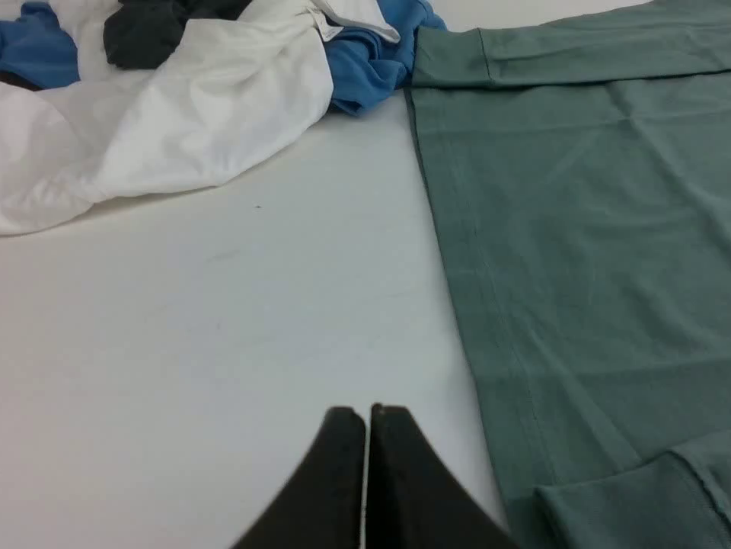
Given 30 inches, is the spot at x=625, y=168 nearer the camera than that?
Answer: Yes
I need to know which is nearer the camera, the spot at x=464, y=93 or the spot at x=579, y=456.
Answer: spot at x=579, y=456
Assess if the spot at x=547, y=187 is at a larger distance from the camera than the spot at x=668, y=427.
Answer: Yes
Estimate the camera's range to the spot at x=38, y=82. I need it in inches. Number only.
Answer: 21.5
